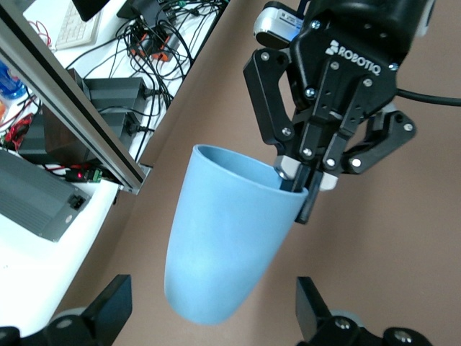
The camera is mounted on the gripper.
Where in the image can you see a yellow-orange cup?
I don't see the yellow-orange cup anywhere in the frame.
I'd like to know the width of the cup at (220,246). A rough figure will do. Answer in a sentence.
I'd say 8 cm.
